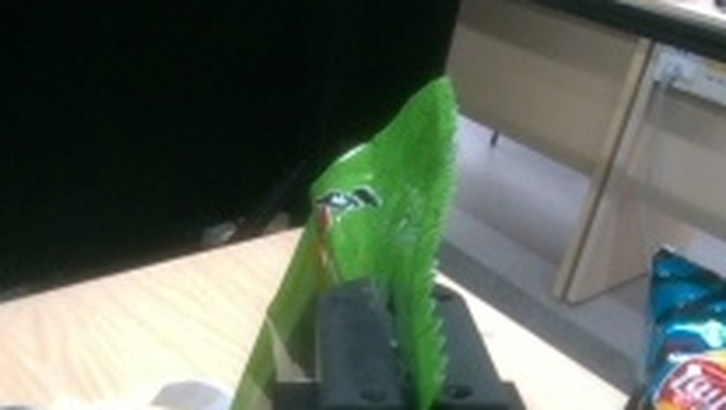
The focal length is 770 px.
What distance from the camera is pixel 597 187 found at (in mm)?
1812

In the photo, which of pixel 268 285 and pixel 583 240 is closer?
pixel 268 285

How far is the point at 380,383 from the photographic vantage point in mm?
81

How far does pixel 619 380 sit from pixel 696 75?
0.651 meters

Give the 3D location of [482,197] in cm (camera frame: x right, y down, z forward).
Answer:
(37.4, -1.6, 246.1)

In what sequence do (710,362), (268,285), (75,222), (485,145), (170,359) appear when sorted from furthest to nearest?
1. (485,145)
2. (75,222)
3. (268,285)
4. (170,359)
5. (710,362)

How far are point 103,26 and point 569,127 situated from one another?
108.1 cm

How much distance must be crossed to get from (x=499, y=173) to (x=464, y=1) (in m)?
0.787

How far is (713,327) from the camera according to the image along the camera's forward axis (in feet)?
1.131

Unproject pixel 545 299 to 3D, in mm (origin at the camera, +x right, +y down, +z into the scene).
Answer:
(459, 243, 1947)

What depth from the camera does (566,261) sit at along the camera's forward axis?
6.214ft

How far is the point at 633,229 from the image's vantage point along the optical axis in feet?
6.276

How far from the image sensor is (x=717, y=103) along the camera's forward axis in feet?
5.248

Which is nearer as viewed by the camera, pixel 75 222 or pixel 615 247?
pixel 75 222

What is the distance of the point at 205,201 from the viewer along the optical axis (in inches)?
63.22

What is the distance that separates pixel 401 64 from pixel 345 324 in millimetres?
1486

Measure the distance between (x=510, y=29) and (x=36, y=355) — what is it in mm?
1608

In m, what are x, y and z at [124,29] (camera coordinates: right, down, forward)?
(-0.415, -0.302, 1.339)

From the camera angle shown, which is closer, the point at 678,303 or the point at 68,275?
the point at 678,303

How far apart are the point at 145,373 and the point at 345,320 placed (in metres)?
0.467

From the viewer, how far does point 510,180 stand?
2.602 meters

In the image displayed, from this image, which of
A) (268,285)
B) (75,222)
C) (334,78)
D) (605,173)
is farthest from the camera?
(605,173)

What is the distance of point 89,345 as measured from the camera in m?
0.541
